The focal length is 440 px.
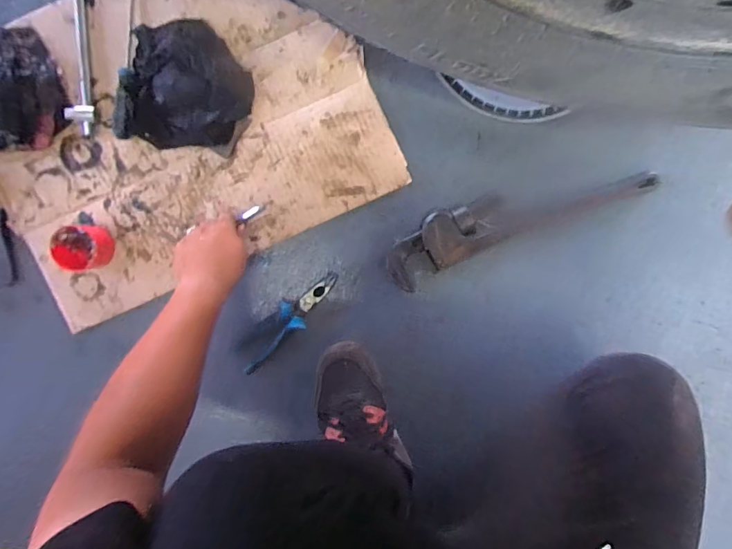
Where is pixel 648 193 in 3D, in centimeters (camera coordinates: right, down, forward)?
(44.1, -12.6, 67.9)

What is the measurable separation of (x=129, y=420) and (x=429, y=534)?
461mm

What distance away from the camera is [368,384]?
643 millimetres

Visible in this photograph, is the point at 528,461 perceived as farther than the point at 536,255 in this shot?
No

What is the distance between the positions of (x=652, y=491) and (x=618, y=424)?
7.8cm

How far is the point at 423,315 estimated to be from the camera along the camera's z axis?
27.21 inches

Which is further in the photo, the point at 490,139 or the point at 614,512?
the point at 490,139

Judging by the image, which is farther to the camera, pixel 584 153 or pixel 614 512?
pixel 584 153

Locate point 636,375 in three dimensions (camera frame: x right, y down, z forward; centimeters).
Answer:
(33.3, 12.4, 53.5)

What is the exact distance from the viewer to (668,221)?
67.2 centimetres

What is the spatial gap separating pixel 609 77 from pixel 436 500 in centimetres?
60.2

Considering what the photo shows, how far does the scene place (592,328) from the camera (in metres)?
0.694

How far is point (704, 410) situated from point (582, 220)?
324 mm

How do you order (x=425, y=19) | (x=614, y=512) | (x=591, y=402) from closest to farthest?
(x=425, y=19), (x=614, y=512), (x=591, y=402)

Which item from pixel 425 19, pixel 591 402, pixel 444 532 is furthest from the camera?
pixel 444 532

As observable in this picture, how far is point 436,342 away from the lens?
2.292ft

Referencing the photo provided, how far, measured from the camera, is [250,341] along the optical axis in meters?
0.685

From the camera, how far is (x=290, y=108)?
65.6 centimetres

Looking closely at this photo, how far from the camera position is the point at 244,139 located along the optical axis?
623mm

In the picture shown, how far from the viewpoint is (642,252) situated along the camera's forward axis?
26.87 inches

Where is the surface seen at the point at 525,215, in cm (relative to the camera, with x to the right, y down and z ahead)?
(25.0, -9.3, 68.2)

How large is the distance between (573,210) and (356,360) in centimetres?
41.5

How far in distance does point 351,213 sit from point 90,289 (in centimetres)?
45.3
